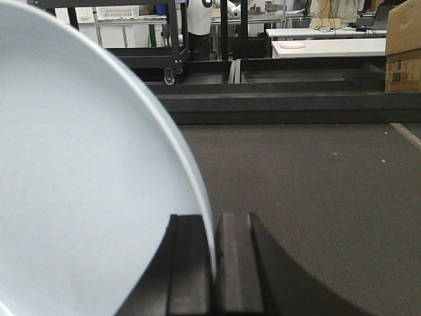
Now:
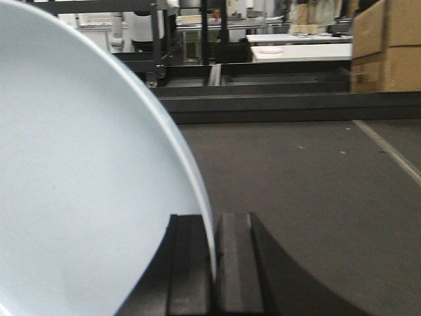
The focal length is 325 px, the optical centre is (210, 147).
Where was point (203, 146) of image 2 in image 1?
[225, 150]
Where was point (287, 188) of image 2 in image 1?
[322, 201]
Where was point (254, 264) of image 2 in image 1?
on the gripper
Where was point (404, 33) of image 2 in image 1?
out of view
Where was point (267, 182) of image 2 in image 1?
[298, 193]
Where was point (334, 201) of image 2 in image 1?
[378, 218]
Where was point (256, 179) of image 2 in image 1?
[286, 189]
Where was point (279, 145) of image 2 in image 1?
[309, 150]
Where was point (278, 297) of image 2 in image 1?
on the gripper
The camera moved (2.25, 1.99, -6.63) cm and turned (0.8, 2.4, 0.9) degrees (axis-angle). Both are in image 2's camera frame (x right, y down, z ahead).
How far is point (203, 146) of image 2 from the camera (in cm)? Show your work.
Match in image 1: (225, 150)
Lens distortion: small
With the camera's turn undone = (225, 150) rotated by (-0.8, -2.4, -0.9) degrees = (211, 154)
Disparity in x = 211 - 203 = 8 px, too small to triangulate
Estimated depth ≈ 86.7 cm
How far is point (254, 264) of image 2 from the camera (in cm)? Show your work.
Match in image 1: it moves with the camera, so can't triangulate
Estimated depth ≈ 8.5 cm
